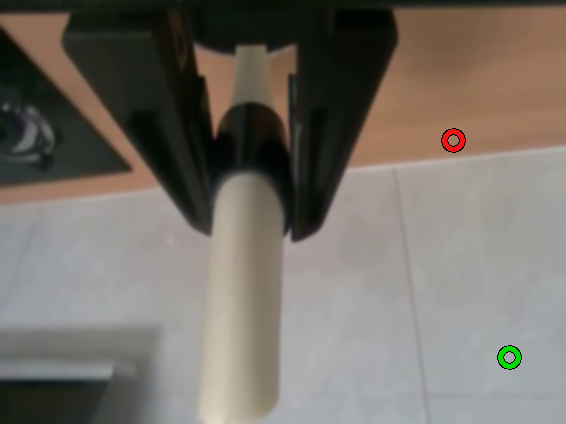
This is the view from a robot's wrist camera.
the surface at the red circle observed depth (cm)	62.0
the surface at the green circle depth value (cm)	53.1
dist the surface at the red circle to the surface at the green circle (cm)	33.3
